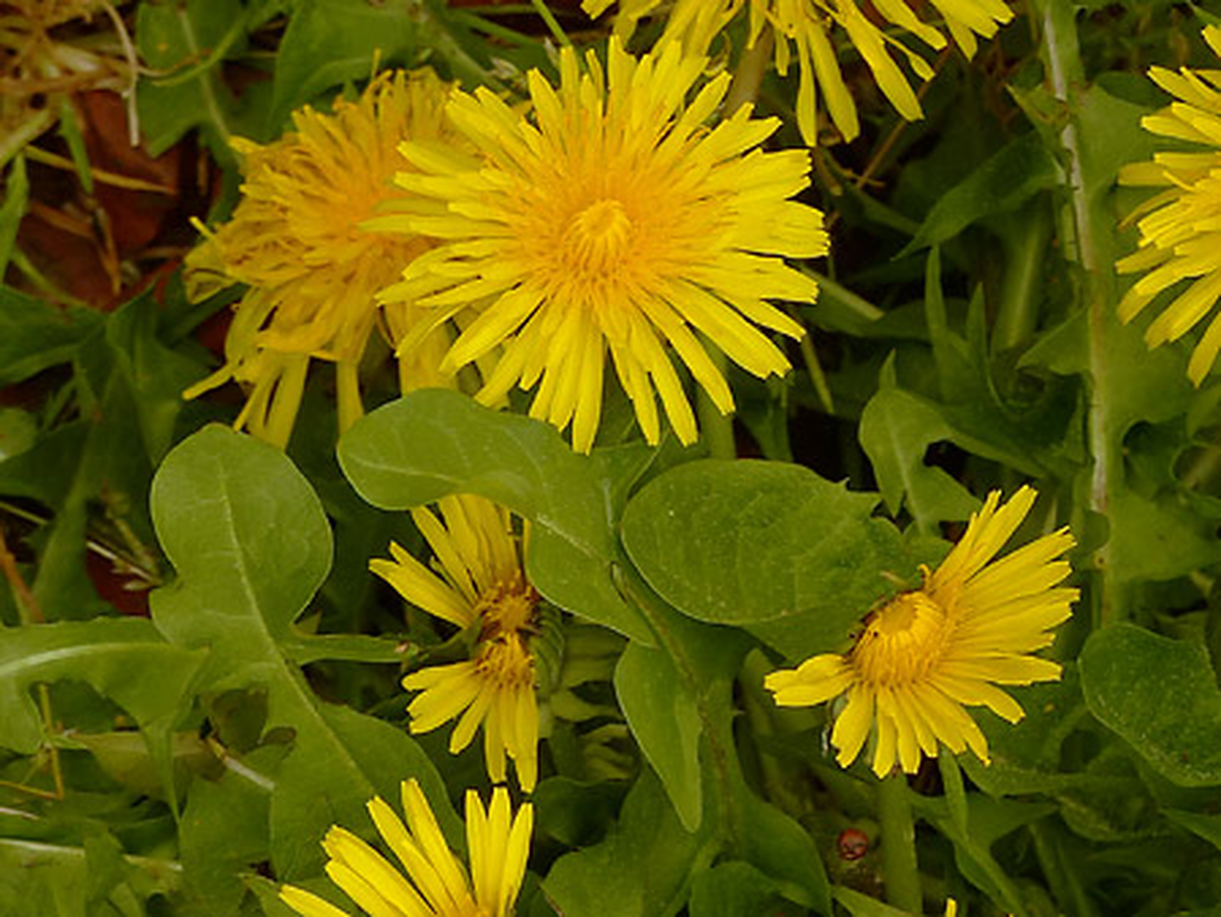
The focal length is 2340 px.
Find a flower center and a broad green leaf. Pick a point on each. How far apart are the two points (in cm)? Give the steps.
Flower center: at (902, 641), depth ~ 21.3 cm
Broad green leaf: at (250, 628), depth ~ 23.3 cm
Gap in the image plane ~ 6.2 cm
Depth gap = 23.3 - 21.3 = 2.0 cm
Distance = sqrt(gap in the image plane**2 + depth gap**2) = sqrt(6.2**2 + 2.0**2) = 6.5 cm
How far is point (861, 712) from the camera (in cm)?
21.5
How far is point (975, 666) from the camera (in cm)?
21.6
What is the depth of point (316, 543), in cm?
23.2
